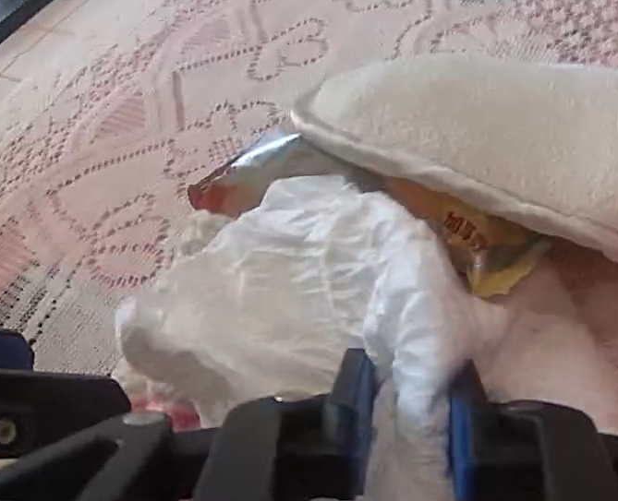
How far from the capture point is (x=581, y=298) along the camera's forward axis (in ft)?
0.668

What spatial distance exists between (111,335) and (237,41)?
0.571 ft

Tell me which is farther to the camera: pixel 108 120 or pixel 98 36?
pixel 98 36

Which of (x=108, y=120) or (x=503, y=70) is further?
(x=108, y=120)

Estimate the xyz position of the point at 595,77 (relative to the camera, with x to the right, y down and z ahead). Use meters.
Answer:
(0.095, -0.058, 0.213)

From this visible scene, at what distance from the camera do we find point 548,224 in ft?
0.583

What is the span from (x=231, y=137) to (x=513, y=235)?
0.145 m

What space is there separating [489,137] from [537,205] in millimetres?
28

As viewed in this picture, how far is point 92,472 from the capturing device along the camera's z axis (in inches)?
3.16

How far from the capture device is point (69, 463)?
0.079 metres

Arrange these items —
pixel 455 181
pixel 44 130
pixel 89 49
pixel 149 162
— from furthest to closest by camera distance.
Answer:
1. pixel 89 49
2. pixel 44 130
3. pixel 149 162
4. pixel 455 181

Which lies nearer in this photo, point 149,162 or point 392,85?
point 392,85

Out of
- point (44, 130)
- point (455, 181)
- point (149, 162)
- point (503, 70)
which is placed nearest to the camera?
point (455, 181)

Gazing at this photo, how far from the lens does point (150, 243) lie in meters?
0.265

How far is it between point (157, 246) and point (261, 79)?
0.099 metres

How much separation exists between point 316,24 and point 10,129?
0.172 m

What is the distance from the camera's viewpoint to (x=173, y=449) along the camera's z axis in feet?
0.285

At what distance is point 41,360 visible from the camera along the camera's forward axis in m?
0.241

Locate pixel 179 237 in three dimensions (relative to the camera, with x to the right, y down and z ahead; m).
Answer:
(-0.050, -0.005, 0.263)

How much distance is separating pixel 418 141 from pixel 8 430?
13.6 cm

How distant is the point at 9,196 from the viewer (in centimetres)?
30.7

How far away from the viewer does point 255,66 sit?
32.4 cm

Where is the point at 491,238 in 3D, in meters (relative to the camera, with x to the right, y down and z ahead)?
(0.050, -0.003, 0.186)
